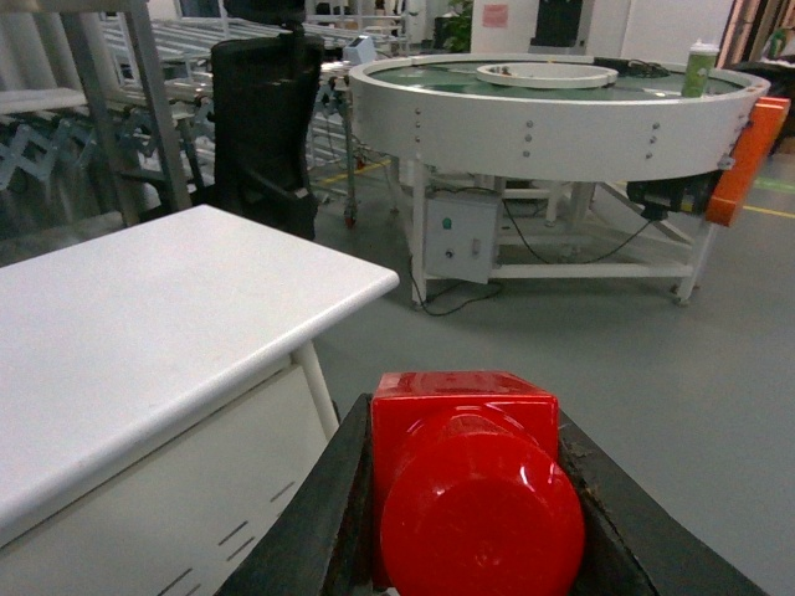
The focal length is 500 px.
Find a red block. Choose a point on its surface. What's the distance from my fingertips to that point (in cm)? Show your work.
Where the fingertips would meet: pixel (448, 423), depth ~ 10.1 cm
Red block: pixel (478, 515), depth ~ 6.5 cm
Ahead = object depth - fingertip depth = 6.5 - 10.1 = -3.6 cm
Right of the fingertips ~ 0.1 cm
Down from the fingertips ~ 0.4 cm
Total distance = sqrt(ahead**2 + right**2 + down**2) = sqrt((-3.6)**2 + 0.1**2 + 0.4**2) = 3.6 cm
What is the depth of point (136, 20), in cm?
107.2
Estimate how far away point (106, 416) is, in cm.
47.5
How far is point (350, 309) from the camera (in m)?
0.659
